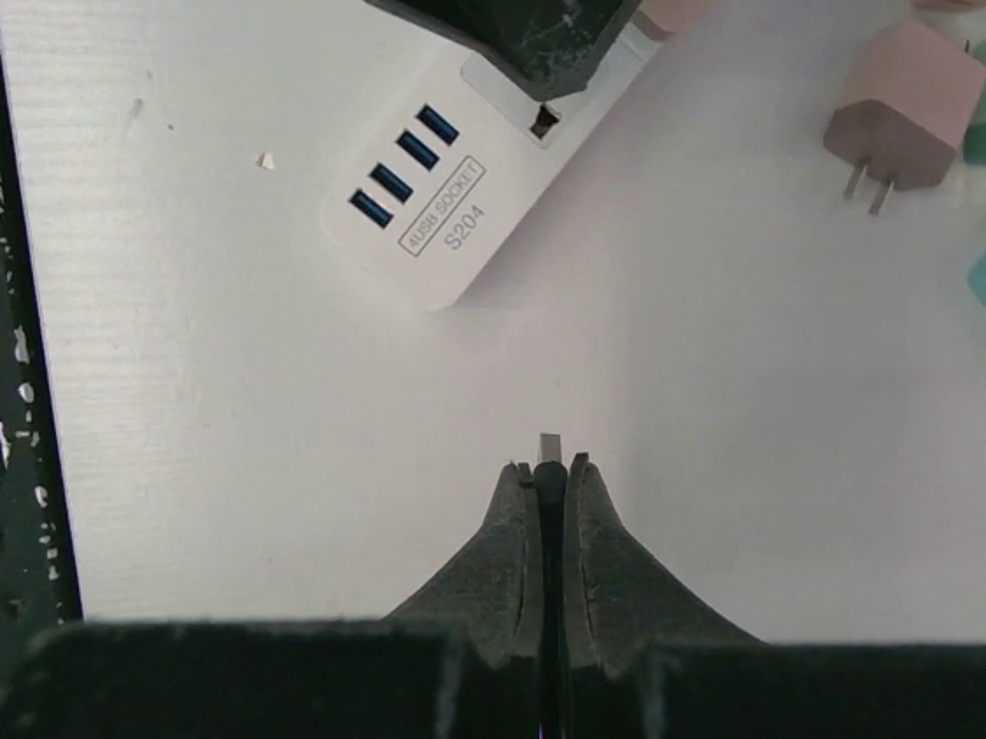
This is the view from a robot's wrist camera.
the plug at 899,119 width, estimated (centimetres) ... 4
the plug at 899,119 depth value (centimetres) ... 26
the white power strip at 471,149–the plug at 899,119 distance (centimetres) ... 15
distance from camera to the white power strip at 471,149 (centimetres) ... 22
